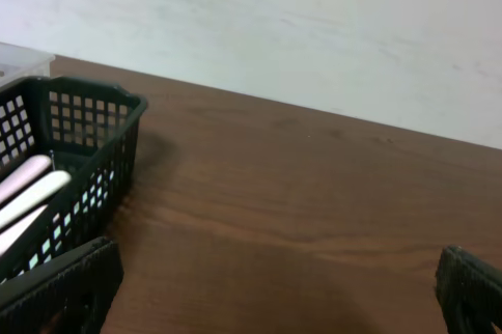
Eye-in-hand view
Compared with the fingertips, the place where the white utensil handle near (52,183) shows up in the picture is higher.
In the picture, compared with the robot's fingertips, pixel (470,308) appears lower.
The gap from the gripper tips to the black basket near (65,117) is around 35cm.
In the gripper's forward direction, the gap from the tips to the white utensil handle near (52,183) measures 20cm.
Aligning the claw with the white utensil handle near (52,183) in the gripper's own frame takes 22cm to the left and 9cm down.
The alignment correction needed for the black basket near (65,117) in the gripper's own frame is 23cm to the left and 5cm down.
